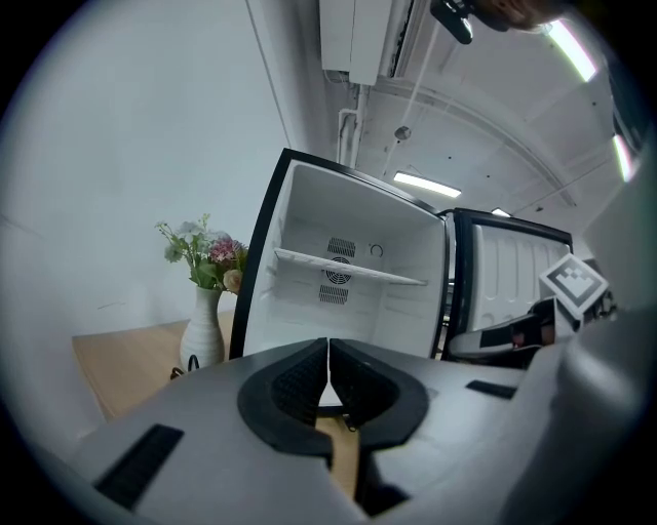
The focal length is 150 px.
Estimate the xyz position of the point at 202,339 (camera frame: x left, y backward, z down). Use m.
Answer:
(0.251, -0.242, 0.157)

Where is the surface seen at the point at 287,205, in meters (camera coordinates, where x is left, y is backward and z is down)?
(0.077, -0.285, -0.110)

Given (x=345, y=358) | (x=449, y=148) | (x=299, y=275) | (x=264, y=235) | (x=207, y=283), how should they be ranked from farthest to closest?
(x=449, y=148)
(x=299, y=275)
(x=207, y=283)
(x=264, y=235)
(x=345, y=358)

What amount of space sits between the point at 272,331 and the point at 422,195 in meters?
4.59

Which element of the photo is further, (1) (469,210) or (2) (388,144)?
(2) (388,144)

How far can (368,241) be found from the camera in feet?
1.65

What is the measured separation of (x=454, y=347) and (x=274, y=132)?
1.43 m

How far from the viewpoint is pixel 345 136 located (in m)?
1.65

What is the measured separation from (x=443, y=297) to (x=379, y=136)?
3201mm

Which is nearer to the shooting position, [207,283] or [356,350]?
[356,350]

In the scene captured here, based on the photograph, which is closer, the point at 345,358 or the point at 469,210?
the point at 345,358

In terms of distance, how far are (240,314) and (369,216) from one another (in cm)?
35.2

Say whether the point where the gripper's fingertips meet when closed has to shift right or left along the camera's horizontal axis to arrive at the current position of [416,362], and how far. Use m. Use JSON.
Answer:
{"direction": "right", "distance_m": 0.037}

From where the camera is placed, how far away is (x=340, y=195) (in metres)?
0.32

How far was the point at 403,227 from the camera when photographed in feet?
1.30

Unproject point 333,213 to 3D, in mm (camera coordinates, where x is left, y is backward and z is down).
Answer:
(-13, -395, -127)

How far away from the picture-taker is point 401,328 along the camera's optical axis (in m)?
0.38

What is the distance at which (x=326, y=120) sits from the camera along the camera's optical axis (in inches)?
76.92

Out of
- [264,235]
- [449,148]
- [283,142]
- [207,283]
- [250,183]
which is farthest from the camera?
[449,148]

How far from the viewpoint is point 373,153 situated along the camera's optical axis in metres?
2.73

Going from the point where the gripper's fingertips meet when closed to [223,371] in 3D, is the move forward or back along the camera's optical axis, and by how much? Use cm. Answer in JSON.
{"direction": "back", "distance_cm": 5.4}

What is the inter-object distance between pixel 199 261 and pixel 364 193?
0.36m

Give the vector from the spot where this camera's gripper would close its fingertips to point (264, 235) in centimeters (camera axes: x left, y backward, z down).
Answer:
(10.3, -11.1, -9.4)

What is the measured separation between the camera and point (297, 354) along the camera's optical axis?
3.25 inches

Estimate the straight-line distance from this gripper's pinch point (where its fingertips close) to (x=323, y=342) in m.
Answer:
0.01

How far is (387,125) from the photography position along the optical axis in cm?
204.3

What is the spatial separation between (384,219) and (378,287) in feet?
0.75
